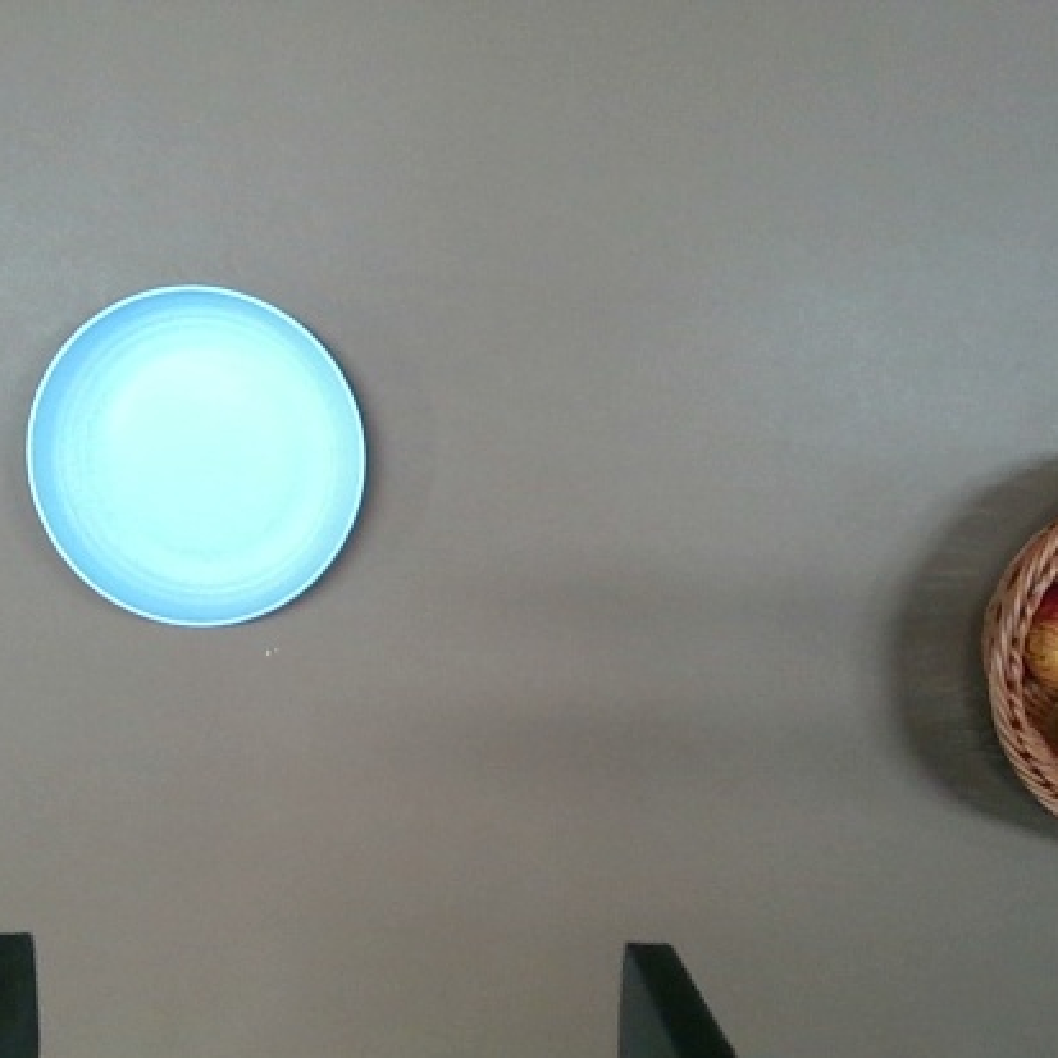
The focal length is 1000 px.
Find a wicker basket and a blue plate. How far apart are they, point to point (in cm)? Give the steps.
Wicker basket: at (1031, 716), depth ≈ 63.0 cm
Blue plate: at (193, 441), depth ≈ 59.5 cm
Difference across the image ≈ 55.4 cm
Depth difference = 63.0 − 59.5 = 3.5 cm
Total distance = √(difference across the image² + depth difference²) = √(55.4² + 3.5²) = 55.5 cm
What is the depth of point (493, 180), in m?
0.579
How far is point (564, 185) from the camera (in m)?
0.581
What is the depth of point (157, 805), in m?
0.644
